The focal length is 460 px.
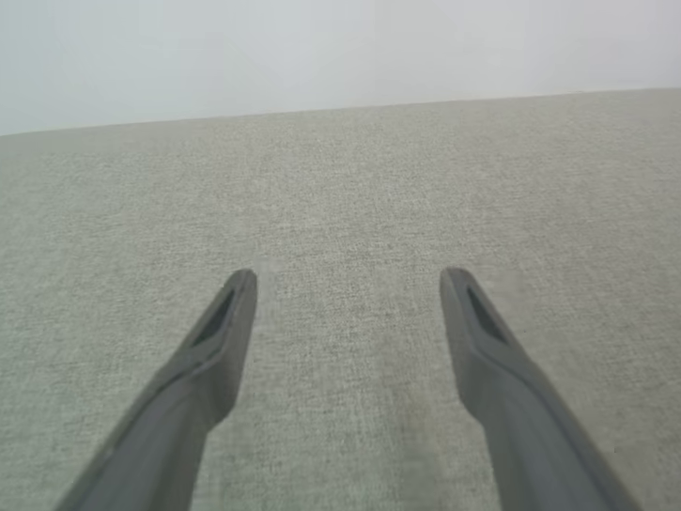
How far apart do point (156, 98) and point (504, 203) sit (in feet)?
1.47

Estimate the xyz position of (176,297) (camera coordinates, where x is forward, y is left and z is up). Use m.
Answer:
(0.193, 0.069, -0.018)

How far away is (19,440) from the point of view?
0.15 metres

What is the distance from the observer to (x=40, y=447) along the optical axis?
0.14 meters

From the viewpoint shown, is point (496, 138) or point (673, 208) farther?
point (496, 138)

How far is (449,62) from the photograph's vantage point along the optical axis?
0.55 m

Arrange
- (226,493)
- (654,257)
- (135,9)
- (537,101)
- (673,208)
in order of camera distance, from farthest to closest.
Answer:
(135,9) > (537,101) > (673,208) > (654,257) > (226,493)

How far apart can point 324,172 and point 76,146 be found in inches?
7.67

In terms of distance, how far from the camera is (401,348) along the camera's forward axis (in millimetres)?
169

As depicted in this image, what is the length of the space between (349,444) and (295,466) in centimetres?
1.8

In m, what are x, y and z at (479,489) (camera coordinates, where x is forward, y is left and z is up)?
(0.132, -0.042, -0.070)

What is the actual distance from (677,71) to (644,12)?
0.10m

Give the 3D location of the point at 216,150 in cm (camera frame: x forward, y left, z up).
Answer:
(30.7, 8.2, 7.0)

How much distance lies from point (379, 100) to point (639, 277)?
0.43 m

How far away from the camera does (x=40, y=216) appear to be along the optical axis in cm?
24.8

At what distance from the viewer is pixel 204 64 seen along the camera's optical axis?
0.52 meters

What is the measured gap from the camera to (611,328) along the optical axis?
0.17m

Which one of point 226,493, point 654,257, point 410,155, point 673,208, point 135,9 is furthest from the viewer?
point 135,9

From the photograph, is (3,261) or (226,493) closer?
(226,493)

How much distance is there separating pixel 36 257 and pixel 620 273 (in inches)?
10.64

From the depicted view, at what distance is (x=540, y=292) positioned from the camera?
7.44 inches

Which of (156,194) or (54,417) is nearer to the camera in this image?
(54,417)

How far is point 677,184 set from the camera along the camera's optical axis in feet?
0.82
